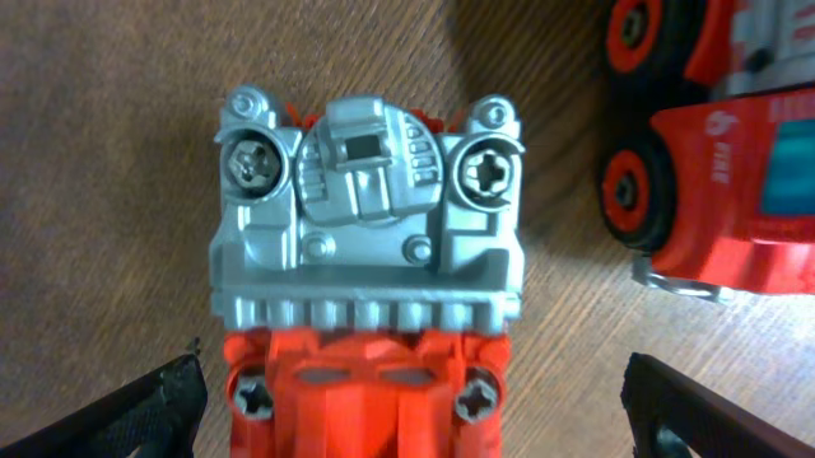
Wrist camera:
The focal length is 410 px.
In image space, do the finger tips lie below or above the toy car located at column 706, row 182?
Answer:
below
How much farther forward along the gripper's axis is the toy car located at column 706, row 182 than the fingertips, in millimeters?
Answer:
approx. 15 millimeters
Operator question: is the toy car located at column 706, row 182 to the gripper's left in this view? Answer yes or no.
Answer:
no
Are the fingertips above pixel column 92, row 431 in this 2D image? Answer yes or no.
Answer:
yes
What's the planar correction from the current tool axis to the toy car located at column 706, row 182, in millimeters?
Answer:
right: 67 millimeters, up: 43 millimeters
